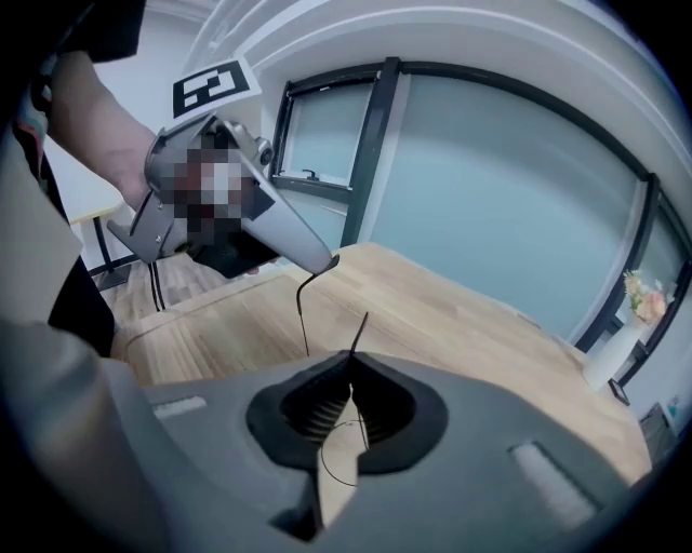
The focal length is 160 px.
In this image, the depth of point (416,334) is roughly 0.28 m.
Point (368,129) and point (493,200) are 0.86 m apart.
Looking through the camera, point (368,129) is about 0.82 m away.
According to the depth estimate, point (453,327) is 0.32 m from the camera.
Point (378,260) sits 0.55 m from the camera.
